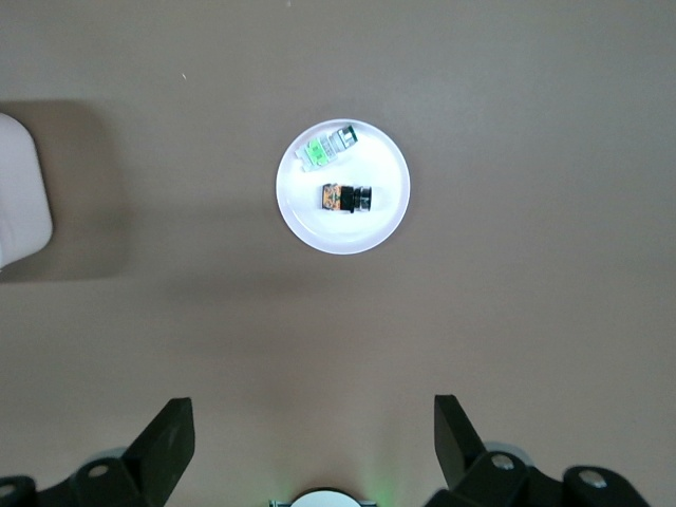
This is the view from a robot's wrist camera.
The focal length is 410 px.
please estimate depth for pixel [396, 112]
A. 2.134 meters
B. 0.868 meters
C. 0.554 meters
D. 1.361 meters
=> C
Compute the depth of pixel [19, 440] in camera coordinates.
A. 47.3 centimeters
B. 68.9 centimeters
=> B
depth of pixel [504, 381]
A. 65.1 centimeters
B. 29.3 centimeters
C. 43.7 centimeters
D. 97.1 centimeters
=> A
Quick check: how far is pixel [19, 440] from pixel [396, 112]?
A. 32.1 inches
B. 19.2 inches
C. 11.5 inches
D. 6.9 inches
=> A
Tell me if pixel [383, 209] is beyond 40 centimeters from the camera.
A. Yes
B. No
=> A
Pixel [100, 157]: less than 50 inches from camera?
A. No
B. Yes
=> B
